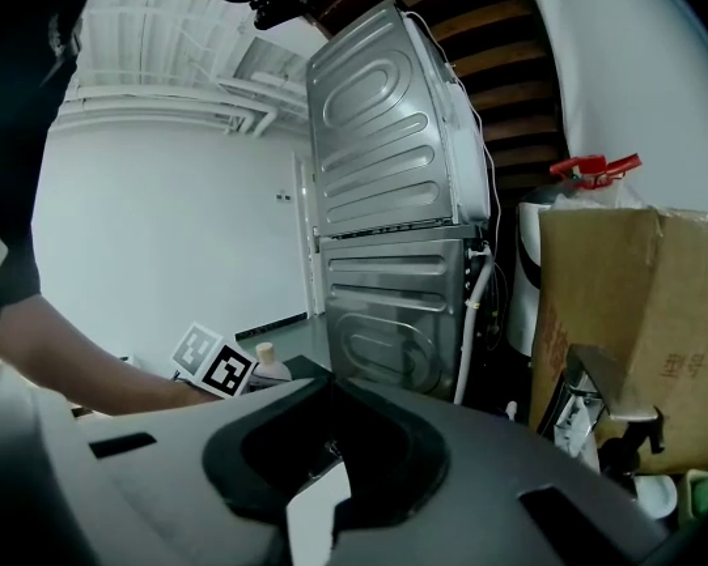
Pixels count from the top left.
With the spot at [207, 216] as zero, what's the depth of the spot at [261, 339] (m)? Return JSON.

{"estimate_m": 0.36}

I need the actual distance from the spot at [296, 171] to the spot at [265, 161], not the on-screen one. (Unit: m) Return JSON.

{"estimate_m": 0.41}

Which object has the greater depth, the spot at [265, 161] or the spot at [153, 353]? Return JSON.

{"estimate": "spot at [265, 161]"}

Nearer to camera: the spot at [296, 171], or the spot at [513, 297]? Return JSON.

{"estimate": "spot at [513, 297]"}

